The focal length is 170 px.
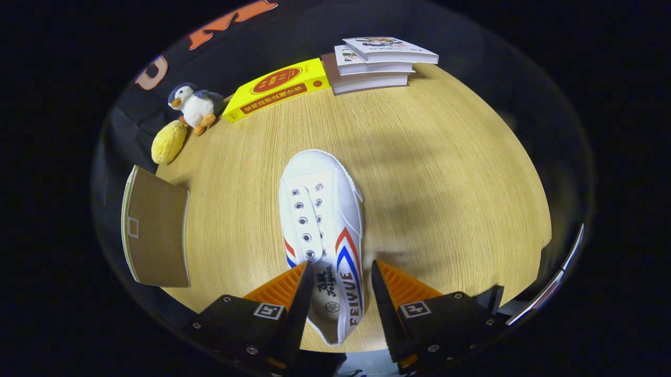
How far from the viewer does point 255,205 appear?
227mm

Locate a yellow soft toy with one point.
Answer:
[168, 141]

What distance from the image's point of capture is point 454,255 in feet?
0.504

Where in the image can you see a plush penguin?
(192,108)

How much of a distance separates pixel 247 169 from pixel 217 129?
244 mm

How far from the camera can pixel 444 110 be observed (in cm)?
23.3

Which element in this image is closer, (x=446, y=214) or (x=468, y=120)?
(x=446, y=214)

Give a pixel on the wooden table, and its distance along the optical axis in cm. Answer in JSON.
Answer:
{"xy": [445, 183], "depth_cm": 18.7}

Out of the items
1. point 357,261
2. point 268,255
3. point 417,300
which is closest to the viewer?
point 417,300

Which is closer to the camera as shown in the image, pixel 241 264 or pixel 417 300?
pixel 417 300

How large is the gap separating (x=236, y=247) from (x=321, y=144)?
21.8 cm

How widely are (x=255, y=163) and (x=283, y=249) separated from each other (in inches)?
6.65

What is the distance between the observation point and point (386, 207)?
0.191m

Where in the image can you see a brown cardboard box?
[157, 230]

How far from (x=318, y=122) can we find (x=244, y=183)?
16.9 cm

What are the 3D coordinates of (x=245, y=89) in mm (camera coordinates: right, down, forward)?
(-264, -337, 330)

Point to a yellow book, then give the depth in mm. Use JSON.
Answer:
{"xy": [275, 89], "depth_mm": 285}

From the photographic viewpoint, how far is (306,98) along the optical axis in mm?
302

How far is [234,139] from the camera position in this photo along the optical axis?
30.0cm

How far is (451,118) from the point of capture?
224 mm

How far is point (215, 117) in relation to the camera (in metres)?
0.344

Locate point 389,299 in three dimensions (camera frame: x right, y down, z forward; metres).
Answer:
(0.030, 0.073, 0.084)

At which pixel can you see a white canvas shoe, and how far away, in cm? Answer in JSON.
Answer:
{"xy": [321, 220], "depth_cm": 15.9}
